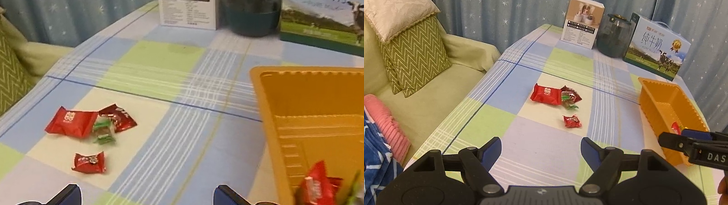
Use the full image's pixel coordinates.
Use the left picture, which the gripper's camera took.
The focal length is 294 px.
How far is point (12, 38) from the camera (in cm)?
122.9
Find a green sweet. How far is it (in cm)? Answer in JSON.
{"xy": [103, 133], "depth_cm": 38.7}
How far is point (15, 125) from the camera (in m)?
0.448
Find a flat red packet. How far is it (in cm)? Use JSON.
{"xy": [70, 122], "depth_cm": 39.9}
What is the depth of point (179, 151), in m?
0.363
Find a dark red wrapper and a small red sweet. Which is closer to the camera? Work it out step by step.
Dark red wrapper: pixel (119, 118), depth ~ 40.6 cm
Small red sweet: pixel (90, 163), depth ~ 34.5 cm
Depths: 34.5 < 40.6
Answer: small red sweet
